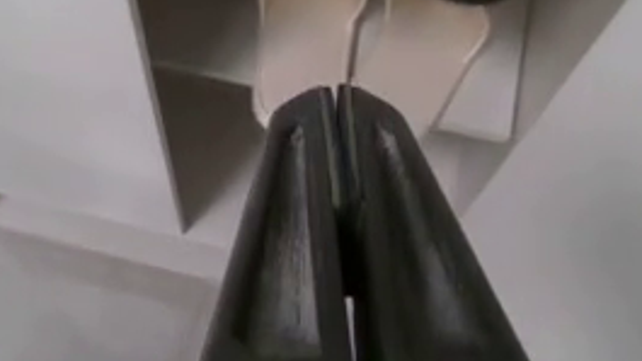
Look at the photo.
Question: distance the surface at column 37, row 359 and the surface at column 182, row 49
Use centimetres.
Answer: I get 47.4cm.

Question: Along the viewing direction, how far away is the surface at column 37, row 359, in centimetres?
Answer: Around 90.1cm.

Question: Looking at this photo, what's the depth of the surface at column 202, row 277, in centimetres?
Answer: About 94.0cm.

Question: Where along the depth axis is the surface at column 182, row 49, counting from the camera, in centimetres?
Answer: It's 61.6cm away.

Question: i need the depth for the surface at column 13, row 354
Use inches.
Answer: Looks like 35.5in.

